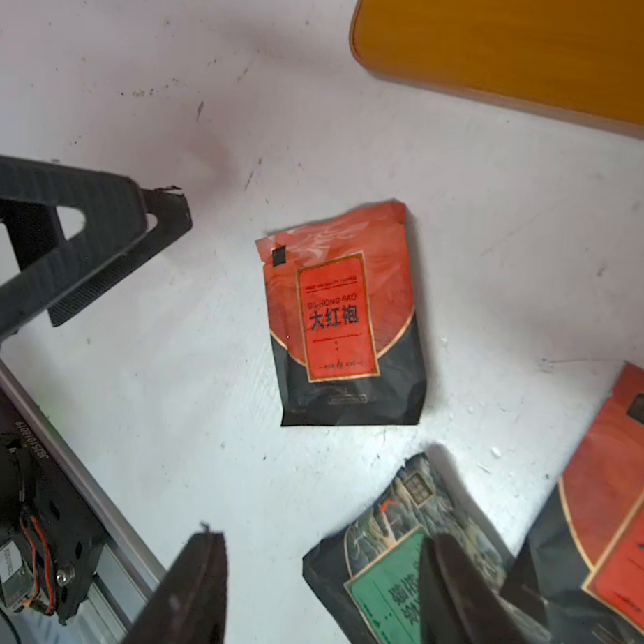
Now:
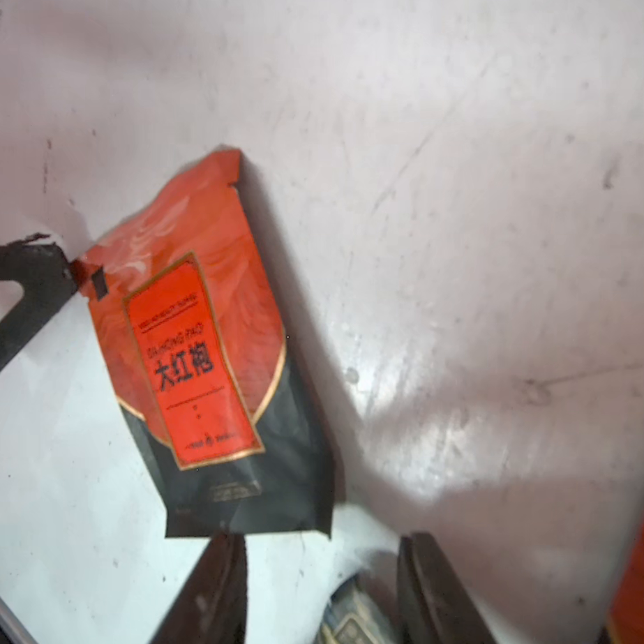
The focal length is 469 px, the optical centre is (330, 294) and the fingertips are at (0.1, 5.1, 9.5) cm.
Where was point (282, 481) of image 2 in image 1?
[385, 395]
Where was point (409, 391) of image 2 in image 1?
[477, 355]
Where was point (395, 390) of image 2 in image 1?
[468, 354]
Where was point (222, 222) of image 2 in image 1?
[388, 240]
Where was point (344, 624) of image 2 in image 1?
[411, 476]
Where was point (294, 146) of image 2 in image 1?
[440, 212]
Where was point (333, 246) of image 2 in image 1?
[450, 270]
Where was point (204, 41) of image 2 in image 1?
[396, 140]
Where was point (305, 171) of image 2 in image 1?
[444, 226]
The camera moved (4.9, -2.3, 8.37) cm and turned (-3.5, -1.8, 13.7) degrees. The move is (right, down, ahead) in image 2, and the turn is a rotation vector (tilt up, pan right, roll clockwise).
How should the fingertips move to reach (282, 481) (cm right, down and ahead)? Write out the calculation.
In image 1: (385, 395)
Lens distortion: small
Corrected for the turn = (385, 395) rotated by (3.5, 1.8, -13.7) degrees = (418, 349)
Parallax in x = 418 − 282 = 136 px
Pixels from centre = 418 − 330 = 88 px
Depth = (focal length × move right − pixels from centre × move ahead) / parallax = (469 × 4.9 − 88 × 8.37) / 136 = (2298.1 − 736.56) / 136 = 1561.54 / 136 = 11.5 cm
Right of the camera ≈ -1.2 cm
Down from the camera ≈ 4.3 cm
From the fingertips = (right, down, depth) − fingertips = (-1.2, 4.3, 11.5) − (0.1, 5.1, 9.5) = (-1.3, -0.8, 2.0) cm
Between the fingers? no
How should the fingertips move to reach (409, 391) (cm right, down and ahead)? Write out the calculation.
In image 1: (477, 355)
Lens distortion: small
Corrected for the turn = (477, 355) rotated by (3.5, 1.8, -13.7) degrees = (500, 288)
Parallax in y = 288 − 391 = -103 px
Pixels from centre = 288 − 294 = -6 px
Depth = (focal length × move down − pixels from centre × move ahead) / parallax = (469 × (-2.3) − (-6) × 8.37) / (-103) = (-1078.7 − (-50.22)) / (-103) = -1028.48 / (-103) = 10.0 cm
Right of the camera ≈ 1.7 cm
Down from the camera ≈ 1.9 cm
From the fingertips = (right, down, depth) − fingertips = (1.7, 1.9, 10.0) − (0.1, 5.1, 9.5) = (1.6, -3.2, 0.5) cm
Between the fingers? no
